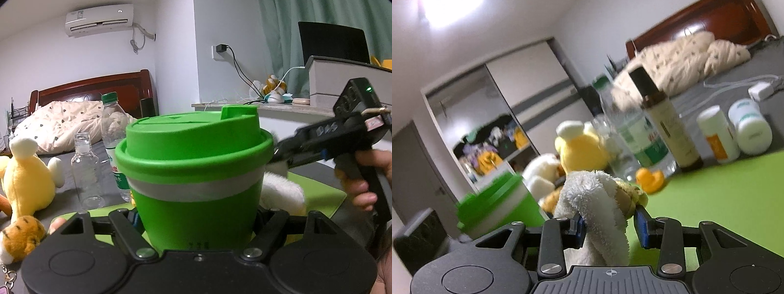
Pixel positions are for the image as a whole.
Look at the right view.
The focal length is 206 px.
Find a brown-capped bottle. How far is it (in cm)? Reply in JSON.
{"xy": [669, 124], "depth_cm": 30.9}
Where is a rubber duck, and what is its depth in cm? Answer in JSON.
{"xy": [650, 180], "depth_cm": 34.2}
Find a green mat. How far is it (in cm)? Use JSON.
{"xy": [748, 206], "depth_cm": 18.5}
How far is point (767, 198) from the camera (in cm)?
17.3
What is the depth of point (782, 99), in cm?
30.9
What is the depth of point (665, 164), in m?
0.364
